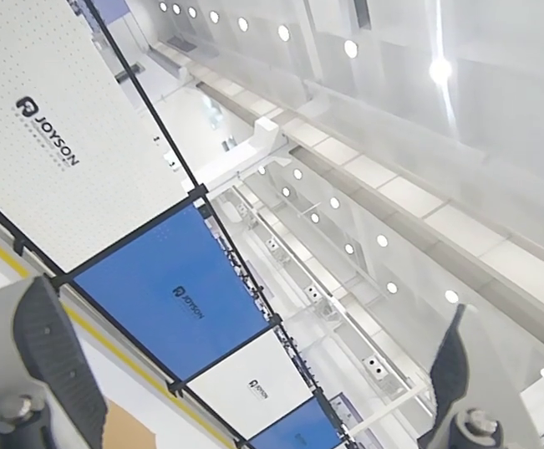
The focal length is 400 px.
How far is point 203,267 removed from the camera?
9.603 ft

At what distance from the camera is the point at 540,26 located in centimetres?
472.0

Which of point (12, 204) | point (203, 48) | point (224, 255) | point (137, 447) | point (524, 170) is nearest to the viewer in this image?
point (137, 447)

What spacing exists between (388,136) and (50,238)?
20.511ft

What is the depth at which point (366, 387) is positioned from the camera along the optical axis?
7.294 m

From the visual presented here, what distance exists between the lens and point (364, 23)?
21.896 feet

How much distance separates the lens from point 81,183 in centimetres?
230.1

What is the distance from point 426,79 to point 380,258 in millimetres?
3452

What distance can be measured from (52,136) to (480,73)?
5408mm

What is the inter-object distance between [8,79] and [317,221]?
727.2 cm

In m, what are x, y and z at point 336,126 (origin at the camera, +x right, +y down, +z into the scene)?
(1.271, -1.910, 8.324)

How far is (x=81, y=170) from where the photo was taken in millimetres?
2276

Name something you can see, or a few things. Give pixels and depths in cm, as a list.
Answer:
- ceiling (504, 56): 523.1 cm

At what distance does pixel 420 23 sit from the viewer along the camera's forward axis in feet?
19.146

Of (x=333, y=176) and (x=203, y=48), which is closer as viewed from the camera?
(x=333, y=176)

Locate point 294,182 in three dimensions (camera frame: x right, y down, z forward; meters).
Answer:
(0.499, -0.893, 8.984)

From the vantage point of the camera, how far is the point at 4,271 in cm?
204.3

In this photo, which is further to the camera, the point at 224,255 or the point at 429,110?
the point at 429,110
